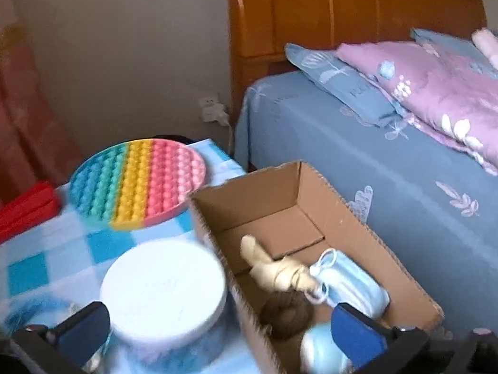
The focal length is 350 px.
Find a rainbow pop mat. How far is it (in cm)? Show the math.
Pixel: (137, 188)
Edges: (71, 202), (205, 164)
Span in pixels = sqrt((205 - 71)**2 + (202 - 164)**2) = 139 px
Actual span ~ 19.7 cm
Depth = focal length * actual span / span in pixels = 350 * 19.7 / 139 = 49.6 cm
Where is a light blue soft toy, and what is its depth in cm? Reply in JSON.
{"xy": [322, 357], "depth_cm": 23.9}
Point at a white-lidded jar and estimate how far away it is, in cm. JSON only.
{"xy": [163, 290], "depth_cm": 26.6}
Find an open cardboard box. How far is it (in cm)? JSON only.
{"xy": [367, 231], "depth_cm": 30.0}
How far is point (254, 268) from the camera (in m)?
0.343
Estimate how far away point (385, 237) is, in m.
0.728
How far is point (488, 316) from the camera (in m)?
0.501
